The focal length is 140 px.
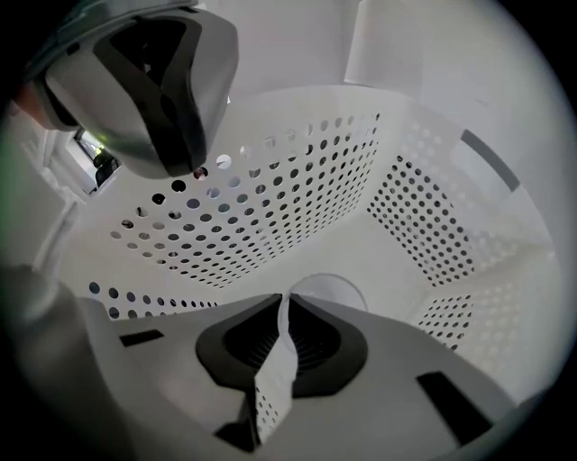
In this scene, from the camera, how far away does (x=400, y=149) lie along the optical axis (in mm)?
136

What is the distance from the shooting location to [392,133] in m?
0.13

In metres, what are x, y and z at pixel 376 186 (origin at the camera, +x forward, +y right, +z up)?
(0.204, 0.148, 0.073)

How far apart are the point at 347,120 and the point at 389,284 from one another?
0.776 ft

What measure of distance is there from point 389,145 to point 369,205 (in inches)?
4.73

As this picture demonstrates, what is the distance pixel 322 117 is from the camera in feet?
0.28

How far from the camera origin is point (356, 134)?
0.370 feet

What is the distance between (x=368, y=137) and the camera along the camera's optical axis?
0.12 meters

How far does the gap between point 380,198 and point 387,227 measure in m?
0.06

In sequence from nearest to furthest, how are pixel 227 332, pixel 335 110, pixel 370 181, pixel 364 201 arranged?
pixel 227 332 → pixel 335 110 → pixel 370 181 → pixel 364 201

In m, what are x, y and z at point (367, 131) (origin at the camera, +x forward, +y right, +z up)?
(0.115, 0.083, 0.105)

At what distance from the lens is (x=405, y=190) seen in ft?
0.54

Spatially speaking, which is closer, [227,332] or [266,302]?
[227,332]

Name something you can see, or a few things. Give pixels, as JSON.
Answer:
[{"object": "pale round cup", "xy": [331, 291]}, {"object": "basket", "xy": [298, 189]}]

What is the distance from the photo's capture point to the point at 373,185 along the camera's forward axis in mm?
203

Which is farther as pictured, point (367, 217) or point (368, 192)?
point (367, 217)

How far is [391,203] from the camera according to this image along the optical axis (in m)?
0.20

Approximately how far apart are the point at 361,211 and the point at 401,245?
0.329ft
